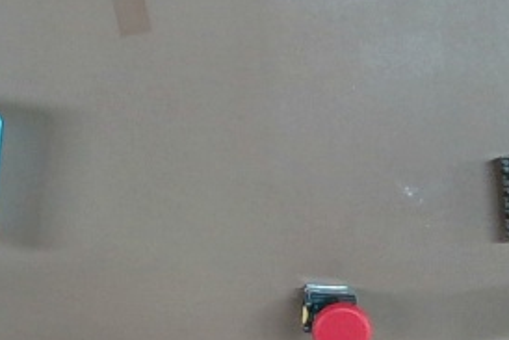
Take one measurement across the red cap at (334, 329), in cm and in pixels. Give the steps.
Physical span ≈ 4.0 cm
Endpoints: (313, 329), (372, 329)
Span in pixels = 372 − 313 = 59 px
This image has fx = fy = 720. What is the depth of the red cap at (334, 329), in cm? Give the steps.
Depth = focal length × physical span ÷ span in pixels = 720 × 4.0 ÷ 59 = 48.8 cm
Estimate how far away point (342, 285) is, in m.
0.550
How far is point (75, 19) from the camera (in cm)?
53.6
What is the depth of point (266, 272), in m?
0.552
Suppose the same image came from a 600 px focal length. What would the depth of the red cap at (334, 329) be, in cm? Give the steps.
Depth = focal length × physical span ÷ span in pixels = 600 × 4.0 ÷ 59 = 40.7 cm
